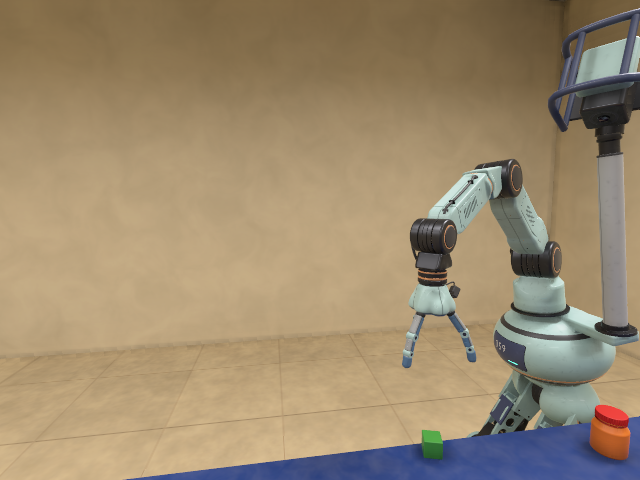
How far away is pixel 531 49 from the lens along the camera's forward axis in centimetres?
332.4

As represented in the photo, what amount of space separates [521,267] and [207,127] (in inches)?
107.42

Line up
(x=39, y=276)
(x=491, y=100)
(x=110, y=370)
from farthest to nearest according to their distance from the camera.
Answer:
1. (x=491, y=100)
2. (x=39, y=276)
3. (x=110, y=370)

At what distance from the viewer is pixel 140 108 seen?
2.880 metres

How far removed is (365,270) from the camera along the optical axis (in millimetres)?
3329

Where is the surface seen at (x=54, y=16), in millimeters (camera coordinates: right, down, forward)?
(-2146, -1806, 2716)

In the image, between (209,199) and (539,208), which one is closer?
(209,199)

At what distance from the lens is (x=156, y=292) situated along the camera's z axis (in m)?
3.066

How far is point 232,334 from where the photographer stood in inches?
126.33

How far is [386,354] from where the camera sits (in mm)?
2911

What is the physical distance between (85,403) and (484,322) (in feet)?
11.778

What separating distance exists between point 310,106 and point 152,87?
1364mm

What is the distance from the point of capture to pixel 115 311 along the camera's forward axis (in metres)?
3.033

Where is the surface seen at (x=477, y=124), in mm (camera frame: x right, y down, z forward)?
(1560, -1144, 3329)

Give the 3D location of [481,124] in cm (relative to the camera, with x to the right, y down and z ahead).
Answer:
(160.3, -114.6, 333.5)

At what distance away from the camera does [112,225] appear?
2.951 m

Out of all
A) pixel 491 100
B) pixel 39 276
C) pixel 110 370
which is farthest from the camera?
pixel 491 100

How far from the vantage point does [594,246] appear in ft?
10.140

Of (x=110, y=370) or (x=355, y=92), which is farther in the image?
(x=355, y=92)

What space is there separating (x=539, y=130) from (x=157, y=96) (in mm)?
3680

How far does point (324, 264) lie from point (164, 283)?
1484mm

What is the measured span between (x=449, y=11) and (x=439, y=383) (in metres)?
3.295
